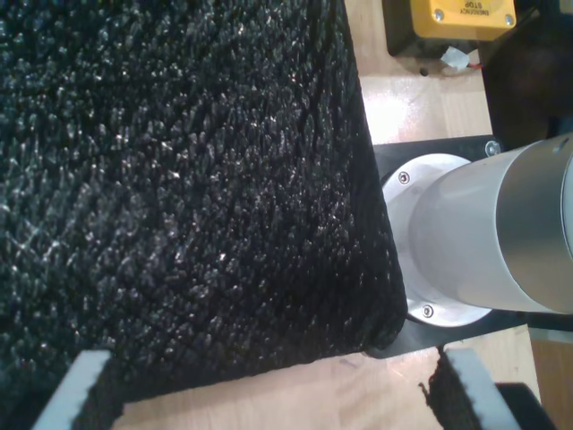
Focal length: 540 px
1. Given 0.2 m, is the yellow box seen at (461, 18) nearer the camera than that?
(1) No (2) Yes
1
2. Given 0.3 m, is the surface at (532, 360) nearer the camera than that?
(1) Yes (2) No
2
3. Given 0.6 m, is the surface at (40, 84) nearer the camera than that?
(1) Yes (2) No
1
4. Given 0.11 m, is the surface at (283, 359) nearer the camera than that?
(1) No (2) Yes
1
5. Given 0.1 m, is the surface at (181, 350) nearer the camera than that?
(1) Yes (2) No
2
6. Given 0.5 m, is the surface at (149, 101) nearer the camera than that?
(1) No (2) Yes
2
